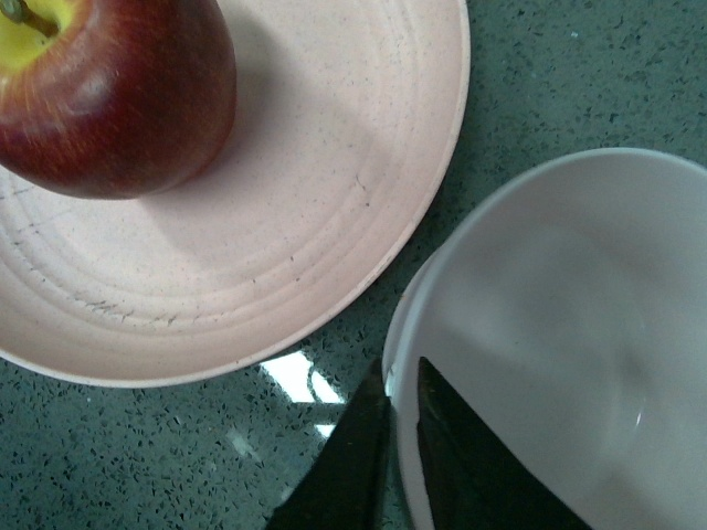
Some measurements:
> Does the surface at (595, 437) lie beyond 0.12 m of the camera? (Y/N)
Y
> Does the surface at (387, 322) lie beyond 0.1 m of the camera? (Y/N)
Y
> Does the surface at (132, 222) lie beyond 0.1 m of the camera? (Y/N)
Y
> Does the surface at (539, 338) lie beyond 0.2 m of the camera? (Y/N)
N
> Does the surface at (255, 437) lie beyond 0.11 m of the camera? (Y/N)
Y
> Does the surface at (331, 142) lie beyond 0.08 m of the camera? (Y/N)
Y
